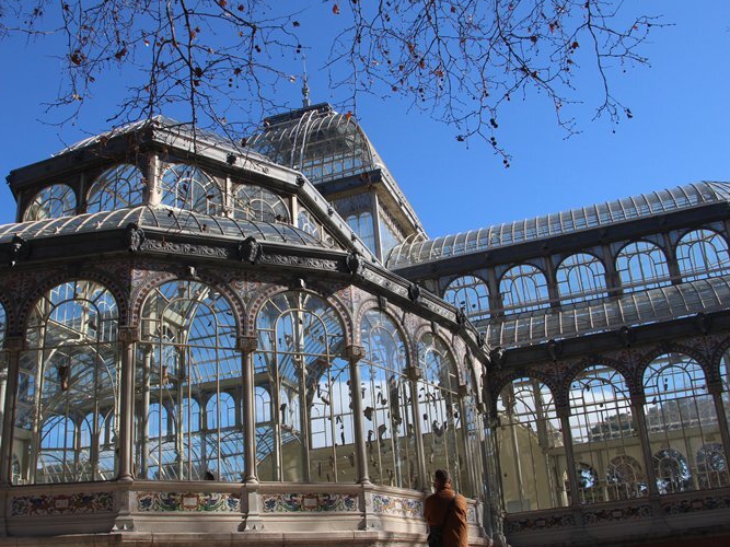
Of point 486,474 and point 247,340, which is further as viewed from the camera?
point 486,474

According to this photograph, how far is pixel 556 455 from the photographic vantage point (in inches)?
1034

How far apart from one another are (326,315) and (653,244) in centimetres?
1748

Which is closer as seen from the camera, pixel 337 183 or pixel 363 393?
pixel 363 393

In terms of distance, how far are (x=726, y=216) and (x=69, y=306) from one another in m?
22.6

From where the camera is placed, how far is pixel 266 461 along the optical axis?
75.1 ft

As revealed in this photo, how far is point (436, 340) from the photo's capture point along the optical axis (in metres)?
20.4

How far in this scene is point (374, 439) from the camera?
19.2 metres

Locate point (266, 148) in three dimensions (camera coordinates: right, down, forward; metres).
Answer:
(-4.30, -5.46, 35.37)

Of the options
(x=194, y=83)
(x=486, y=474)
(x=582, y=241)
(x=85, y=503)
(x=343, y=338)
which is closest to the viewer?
(x=194, y=83)

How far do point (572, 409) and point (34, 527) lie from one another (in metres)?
17.1

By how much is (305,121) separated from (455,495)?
28960 mm

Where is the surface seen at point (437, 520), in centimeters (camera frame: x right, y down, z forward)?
(73, 251, 825)

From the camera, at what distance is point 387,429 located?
19940 millimetres

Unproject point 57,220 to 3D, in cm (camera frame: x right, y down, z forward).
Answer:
(-709, -123, 1840)

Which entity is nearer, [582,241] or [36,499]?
[36,499]

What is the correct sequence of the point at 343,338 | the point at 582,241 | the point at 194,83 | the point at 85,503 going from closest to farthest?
the point at 194,83 → the point at 85,503 → the point at 343,338 → the point at 582,241

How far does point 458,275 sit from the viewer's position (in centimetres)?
3233

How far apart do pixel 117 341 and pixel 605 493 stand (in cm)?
1539

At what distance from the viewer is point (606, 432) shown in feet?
82.1

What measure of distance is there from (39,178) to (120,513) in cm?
1129

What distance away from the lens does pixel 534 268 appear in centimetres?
3157

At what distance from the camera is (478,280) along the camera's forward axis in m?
32.0
